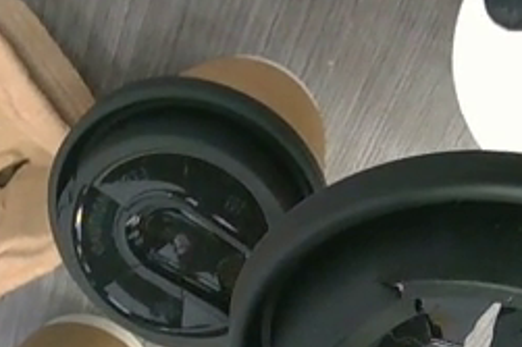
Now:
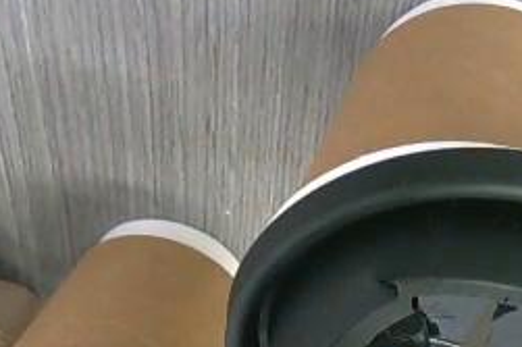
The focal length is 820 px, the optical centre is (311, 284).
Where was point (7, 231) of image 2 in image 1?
[105, 45]
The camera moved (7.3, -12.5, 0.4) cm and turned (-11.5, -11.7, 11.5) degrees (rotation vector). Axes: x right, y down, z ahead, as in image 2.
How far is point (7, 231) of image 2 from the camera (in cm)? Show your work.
Same point in image 1: (105, 45)
Lens distortion: small
Without the rotation = (105, 45) rotated by (11.5, 11.7, -11.5) degrees = (205, -101)
Shift in y = -101 - 231 = -332 px
Pixels from centre = -101 - 284 = -385 px
Depth = (focal length · move down - pixels from centre · move ahead) / shift = (820 · (-12.5) - (-385) · 0.4) / (-332) = (-10250 - (-154)) / (-332) = -10096 / (-332) = 30.4 cm
